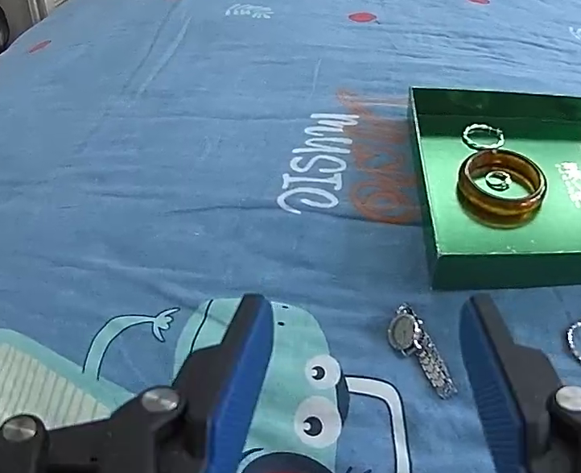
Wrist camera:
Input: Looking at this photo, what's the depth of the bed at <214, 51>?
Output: 0.620m.
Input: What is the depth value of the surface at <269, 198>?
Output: 0.398m.
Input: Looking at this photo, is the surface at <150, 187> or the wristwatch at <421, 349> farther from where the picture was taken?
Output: The surface at <150, 187>.
